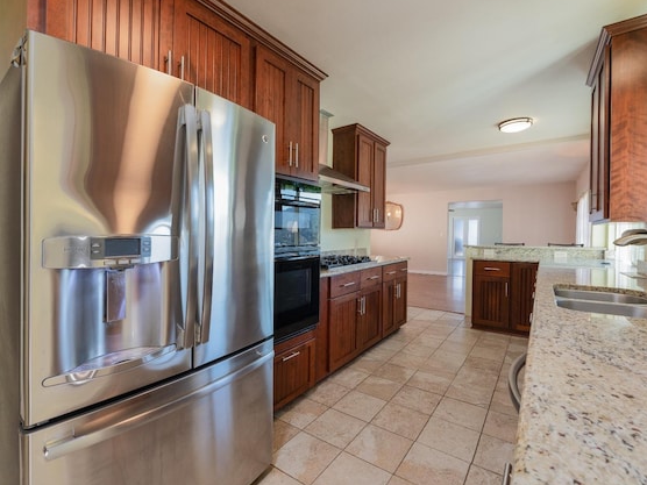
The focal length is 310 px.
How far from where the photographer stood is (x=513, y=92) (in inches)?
105

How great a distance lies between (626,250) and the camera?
10.2 feet

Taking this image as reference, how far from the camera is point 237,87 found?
1797 mm

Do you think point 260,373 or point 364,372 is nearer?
point 260,373

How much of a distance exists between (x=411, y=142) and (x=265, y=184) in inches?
130

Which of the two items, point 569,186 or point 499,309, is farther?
point 569,186

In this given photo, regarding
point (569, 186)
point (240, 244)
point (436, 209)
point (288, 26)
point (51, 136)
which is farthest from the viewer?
point (436, 209)

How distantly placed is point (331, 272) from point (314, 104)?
1312mm

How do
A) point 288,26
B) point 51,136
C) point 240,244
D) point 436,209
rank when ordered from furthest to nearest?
point 436,209
point 288,26
point 240,244
point 51,136

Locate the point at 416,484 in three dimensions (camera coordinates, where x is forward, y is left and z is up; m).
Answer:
(1.45, -0.45, -1.16)

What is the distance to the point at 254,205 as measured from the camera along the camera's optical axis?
1400mm

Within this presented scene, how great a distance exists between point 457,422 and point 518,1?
2.47 m

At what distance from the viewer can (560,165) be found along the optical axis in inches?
207

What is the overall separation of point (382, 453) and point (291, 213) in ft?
4.93

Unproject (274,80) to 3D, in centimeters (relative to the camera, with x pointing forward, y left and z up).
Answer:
(204, 32, 106)

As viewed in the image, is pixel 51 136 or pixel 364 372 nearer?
pixel 51 136

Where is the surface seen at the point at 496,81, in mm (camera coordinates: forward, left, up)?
(2490, -1432, 1326)

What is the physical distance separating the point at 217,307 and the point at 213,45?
138 cm

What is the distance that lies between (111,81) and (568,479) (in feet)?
4.38

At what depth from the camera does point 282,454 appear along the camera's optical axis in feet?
5.50

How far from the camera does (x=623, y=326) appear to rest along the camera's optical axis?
98cm

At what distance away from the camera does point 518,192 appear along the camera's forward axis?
757cm

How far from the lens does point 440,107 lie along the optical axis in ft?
9.88
